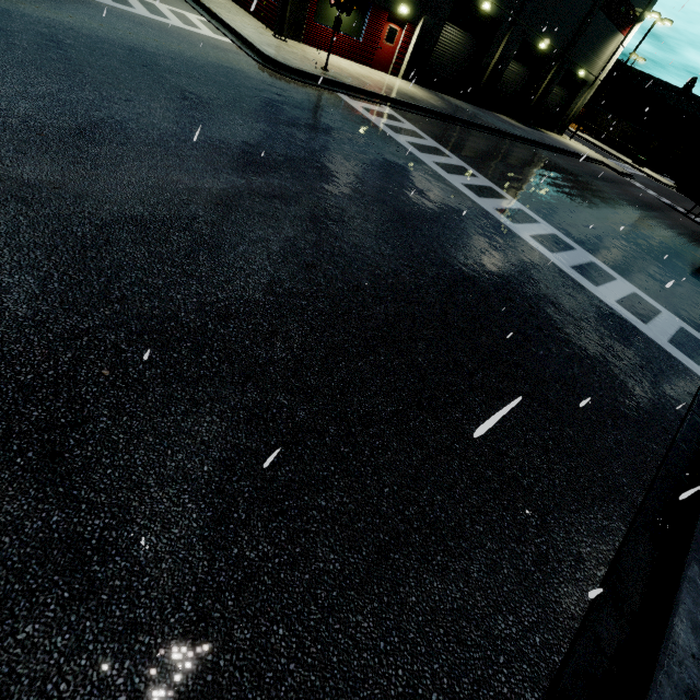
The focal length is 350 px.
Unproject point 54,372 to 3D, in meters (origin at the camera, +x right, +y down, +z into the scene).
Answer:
(-2.39, 0.18, 2.82)

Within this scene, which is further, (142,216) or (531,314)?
(531,314)

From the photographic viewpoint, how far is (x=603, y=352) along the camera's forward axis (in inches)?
259

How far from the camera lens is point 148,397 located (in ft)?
9.70

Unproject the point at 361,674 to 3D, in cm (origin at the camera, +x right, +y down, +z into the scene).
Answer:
(7, 208, 224)

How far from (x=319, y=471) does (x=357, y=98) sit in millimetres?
15632

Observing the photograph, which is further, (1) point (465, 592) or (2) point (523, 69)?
(2) point (523, 69)

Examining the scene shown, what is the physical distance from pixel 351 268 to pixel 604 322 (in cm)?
594

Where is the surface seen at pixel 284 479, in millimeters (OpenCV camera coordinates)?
(-539, 1074, 2900)

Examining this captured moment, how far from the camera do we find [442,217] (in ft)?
27.6

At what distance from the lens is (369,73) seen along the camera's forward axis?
17875mm

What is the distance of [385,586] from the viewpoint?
8.63 ft

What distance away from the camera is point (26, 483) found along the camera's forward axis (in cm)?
229

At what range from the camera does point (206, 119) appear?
7.30m

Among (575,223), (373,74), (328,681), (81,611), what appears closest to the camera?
(81,611)

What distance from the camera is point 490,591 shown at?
2.88m

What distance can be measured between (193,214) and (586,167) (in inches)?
1279

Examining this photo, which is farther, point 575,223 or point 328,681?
point 575,223

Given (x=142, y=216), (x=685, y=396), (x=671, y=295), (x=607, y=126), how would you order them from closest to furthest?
(x=142, y=216)
(x=685, y=396)
(x=671, y=295)
(x=607, y=126)

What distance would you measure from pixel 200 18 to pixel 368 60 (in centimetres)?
925

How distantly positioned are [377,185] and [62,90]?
606cm

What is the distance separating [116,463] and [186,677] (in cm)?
141

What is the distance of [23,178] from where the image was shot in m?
4.19
